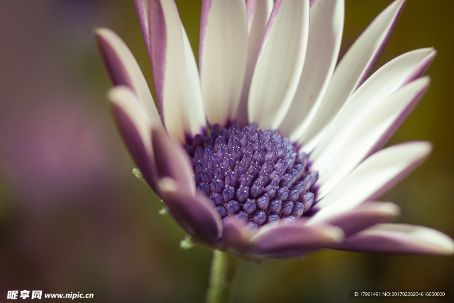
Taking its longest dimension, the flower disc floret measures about 1.5 centimetres.
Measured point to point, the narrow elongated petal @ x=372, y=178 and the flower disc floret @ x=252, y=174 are 1.6 centimetres apart.
